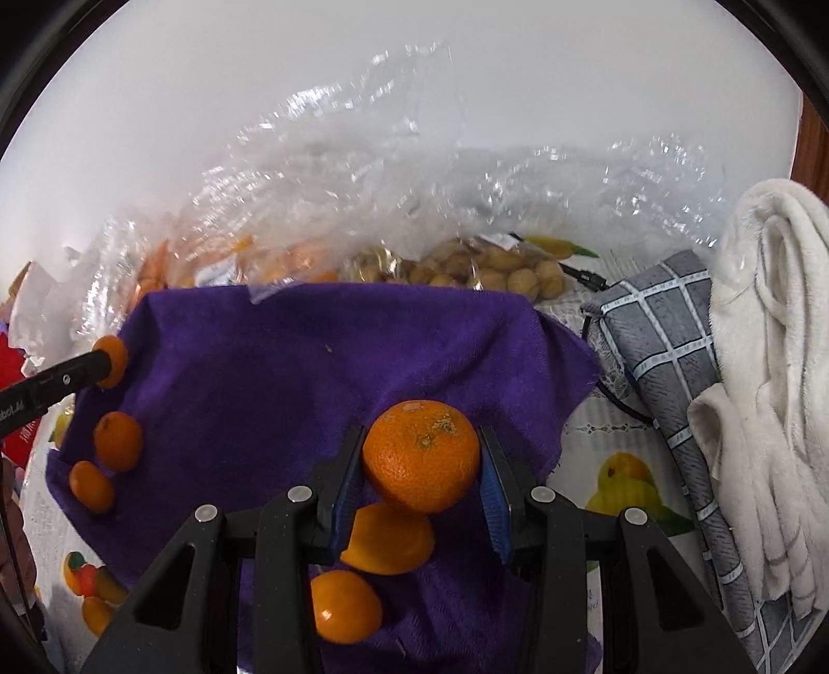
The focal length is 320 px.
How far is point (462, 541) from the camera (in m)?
0.118
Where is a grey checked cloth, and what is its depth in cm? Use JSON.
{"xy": [652, 317], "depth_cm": 15.2}
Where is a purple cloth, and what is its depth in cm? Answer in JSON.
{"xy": [240, 394], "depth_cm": 18.0}
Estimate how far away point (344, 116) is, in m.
0.172
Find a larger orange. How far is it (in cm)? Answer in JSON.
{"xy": [421, 450], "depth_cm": 9.4}
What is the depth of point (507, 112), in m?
0.168
